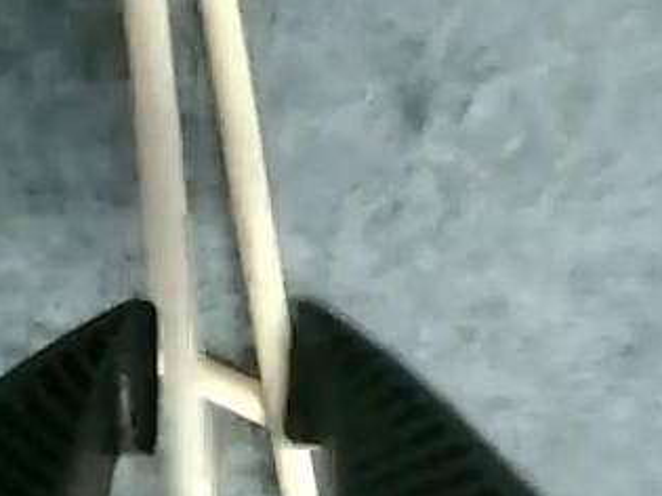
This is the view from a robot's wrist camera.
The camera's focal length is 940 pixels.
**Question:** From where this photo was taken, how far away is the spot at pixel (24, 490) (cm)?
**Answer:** about 9.1 cm

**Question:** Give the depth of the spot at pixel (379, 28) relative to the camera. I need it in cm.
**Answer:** about 15.4 cm

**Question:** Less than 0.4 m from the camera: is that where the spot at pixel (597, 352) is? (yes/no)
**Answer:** yes

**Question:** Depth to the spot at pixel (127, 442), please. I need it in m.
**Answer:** about 0.116 m

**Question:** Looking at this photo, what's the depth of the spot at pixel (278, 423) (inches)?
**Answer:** about 6.1 in

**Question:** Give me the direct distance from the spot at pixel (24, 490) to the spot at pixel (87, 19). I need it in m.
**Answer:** about 0.075 m

